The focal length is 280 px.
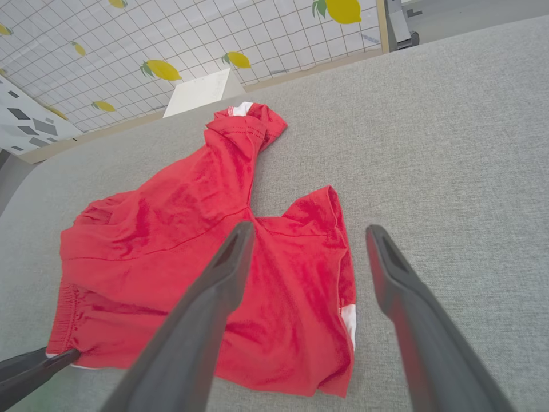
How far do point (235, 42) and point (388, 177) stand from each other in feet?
2.498

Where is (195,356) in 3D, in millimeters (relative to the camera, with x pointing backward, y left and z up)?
(-63, 17, -33)

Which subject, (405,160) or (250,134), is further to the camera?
(250,134)

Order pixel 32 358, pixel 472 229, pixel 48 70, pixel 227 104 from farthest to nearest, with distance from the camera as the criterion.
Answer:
pixel 48 70 → pixel 227 104 → pixel 32 358 → pixel 472 229

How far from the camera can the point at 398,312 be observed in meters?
0.075

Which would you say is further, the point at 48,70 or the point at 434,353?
the point at 48,70

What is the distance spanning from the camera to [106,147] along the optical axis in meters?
0.493

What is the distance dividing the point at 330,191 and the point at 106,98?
3.704ft

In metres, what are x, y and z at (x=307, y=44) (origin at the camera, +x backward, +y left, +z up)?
(-0.785, -0.095, 0.458)

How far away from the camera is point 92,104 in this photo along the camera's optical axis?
1.100 metres

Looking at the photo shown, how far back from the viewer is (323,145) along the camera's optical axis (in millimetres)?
281

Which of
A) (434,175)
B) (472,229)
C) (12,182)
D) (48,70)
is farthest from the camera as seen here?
(12,182)

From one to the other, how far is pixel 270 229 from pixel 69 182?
402mm

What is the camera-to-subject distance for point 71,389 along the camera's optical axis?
0.277 meters

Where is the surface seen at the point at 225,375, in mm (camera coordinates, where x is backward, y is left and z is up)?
(-205, 35, -121)

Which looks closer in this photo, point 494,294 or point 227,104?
point 494,294

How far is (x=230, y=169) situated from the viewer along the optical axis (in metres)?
0.278

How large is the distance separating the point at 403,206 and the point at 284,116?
184 mm

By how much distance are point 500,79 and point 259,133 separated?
236 mm

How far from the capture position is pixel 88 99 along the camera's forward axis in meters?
1.077

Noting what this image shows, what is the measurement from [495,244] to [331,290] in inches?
4.48

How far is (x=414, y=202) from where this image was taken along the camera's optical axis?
0.692 ft

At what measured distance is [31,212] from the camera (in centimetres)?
48.2
